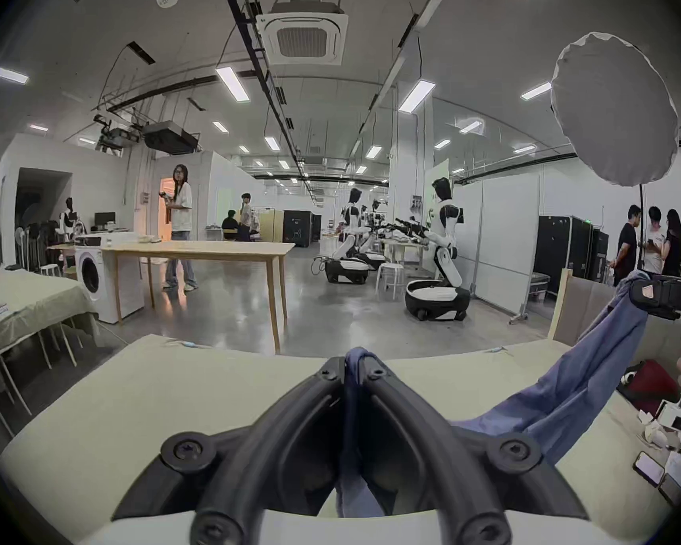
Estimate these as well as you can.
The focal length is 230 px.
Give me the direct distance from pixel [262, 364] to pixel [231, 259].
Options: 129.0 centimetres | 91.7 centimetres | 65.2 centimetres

91.7 centimetres

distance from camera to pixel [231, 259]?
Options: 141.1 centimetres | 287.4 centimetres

141.1 centimetres

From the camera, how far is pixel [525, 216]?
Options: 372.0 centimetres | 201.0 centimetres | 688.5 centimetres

201.0 centimetres

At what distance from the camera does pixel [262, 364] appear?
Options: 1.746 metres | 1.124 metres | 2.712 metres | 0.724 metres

0.724 metres

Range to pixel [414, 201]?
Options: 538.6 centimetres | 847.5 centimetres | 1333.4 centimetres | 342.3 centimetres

538.6 centimetres

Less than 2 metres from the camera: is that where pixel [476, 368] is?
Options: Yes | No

Yes

